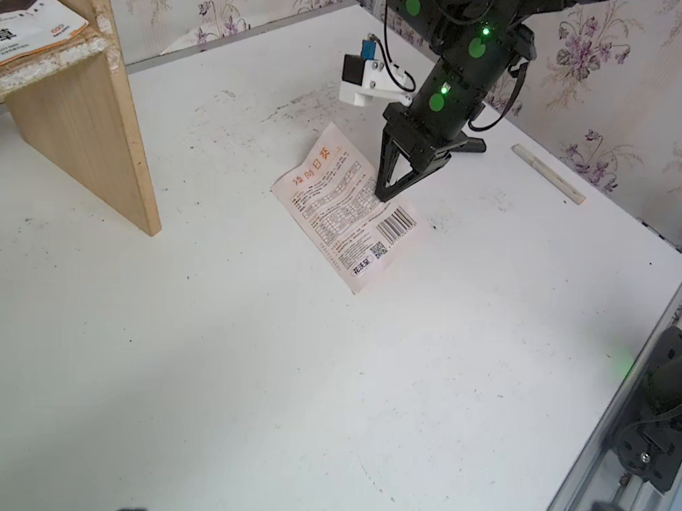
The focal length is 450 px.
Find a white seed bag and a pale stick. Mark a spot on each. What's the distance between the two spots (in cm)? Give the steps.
White seed bag: at (348, 208), depth ≈ 56.2 cm
Pale stick: at (549, 175), depth ≈ 68.8 cm
Offset across the image ≈ 30.8 cm
Depth offset = 68.8 − 56.2 = 12.6 cm
Distance = √(offset across the image² + depth offset²) = √(30.8² + 12.6²) = 33.3 cm
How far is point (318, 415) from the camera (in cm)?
41.9
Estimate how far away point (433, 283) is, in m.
0.531
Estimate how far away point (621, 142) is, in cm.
72.7
